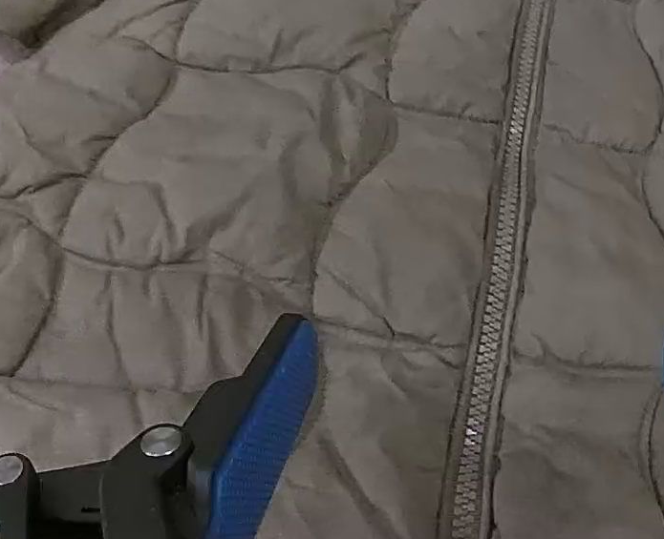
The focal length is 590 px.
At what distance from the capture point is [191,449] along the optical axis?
0.08 metres

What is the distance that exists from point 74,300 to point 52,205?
0.137ft

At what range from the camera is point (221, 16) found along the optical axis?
0.25 m

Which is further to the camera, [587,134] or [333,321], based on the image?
[587,134]

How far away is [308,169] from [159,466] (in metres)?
0.14

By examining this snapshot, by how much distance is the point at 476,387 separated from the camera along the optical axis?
6.70 inches

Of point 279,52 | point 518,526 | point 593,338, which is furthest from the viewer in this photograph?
point 279,52

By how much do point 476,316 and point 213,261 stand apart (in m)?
0.09

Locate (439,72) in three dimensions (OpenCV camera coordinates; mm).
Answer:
(43, -82, 231)

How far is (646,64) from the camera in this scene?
22.8 centimetres

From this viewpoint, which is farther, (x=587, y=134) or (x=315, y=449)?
(x=587, y=134)

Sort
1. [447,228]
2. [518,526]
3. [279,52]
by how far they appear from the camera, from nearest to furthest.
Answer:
[518,526], [447,228], [279,52]

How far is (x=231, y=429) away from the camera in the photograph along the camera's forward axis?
8.5cm

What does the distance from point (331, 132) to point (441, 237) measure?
0.194 ft

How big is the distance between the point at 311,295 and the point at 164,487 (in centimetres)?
11.4

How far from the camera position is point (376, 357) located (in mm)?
175

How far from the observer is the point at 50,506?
7.7 cm

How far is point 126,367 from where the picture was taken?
172 mm

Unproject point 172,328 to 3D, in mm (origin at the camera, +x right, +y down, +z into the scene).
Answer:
(-50, 19, 178)

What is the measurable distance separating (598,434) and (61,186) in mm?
203

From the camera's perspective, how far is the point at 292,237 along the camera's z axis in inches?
7.63

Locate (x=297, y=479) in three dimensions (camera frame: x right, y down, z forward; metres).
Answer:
(-0.012, 0.057, 0.155)

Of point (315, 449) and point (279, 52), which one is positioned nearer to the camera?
point (315, 449)
